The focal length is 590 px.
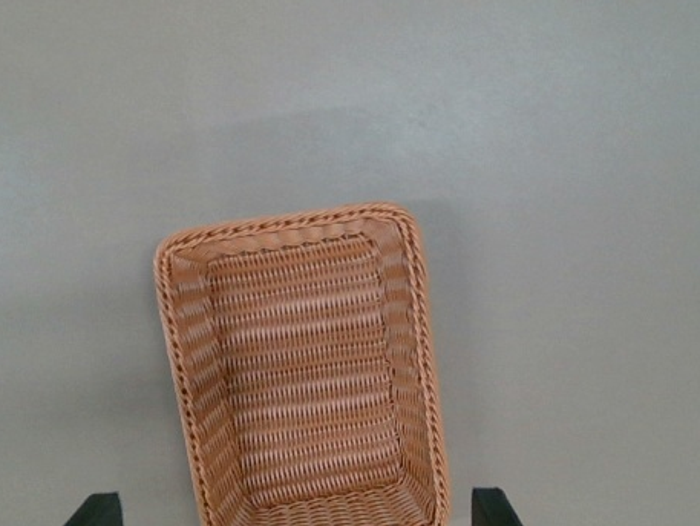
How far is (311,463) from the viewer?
2.033 ft

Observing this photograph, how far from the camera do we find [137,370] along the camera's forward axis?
600mm

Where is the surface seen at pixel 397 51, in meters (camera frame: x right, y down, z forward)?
(0.045, -0.202, 0.575)

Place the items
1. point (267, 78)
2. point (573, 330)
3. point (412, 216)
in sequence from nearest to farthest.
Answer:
point (412, 216)
point (267, 78)
point (573, 330)

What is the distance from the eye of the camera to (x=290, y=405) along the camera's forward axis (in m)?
0.610

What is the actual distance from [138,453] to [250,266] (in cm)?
23.2

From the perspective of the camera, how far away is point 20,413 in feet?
1.969

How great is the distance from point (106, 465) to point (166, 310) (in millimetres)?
206

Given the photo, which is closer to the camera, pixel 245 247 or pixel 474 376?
pixel 245 247

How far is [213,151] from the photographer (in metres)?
0.579

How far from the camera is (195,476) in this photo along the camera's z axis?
560mm

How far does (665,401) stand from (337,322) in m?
0.359

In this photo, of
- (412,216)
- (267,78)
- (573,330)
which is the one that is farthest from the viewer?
(573,330)

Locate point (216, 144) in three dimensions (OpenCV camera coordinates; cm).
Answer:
(-13.0, -11.5, 57.9)

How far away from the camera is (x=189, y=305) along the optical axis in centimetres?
56.0

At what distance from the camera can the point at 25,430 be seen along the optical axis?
23.71 inches

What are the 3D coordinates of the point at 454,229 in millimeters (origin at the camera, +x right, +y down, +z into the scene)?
(104, -33, 597)

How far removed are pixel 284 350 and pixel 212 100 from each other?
0.839 feet

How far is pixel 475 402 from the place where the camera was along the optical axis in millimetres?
619

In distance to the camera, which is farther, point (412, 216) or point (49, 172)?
point (49, 172)

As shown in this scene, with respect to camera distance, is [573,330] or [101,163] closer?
[101,163]

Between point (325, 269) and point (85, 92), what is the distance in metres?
0.287

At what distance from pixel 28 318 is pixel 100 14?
1.003 feet
